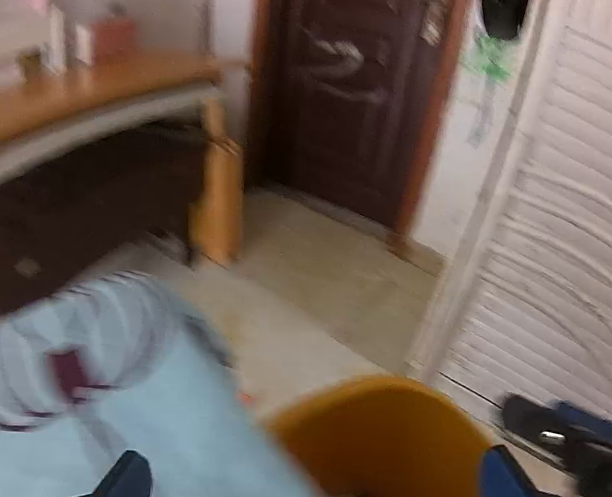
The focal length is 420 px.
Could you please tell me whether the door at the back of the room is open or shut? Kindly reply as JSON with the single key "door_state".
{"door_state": "shut"}

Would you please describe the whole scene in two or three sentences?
This is a blurry view of a room with a pale tiled floor and a dark brown door in a reddish-brown frame. A wooden-topped table stands on the left, with a light blue fabric surface with a curved pattern below it, and a white slatted panel is on the right. A round yellow-orange container is in the foreground, near the dark gripper parts at the edges.

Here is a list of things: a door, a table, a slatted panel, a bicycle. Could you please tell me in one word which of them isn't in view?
Bicycle

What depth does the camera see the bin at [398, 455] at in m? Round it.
0.39

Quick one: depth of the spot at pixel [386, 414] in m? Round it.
0.37

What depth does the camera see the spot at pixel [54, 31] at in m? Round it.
1.13

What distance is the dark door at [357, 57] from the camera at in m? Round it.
1.54

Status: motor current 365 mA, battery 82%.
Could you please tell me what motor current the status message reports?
365 mA

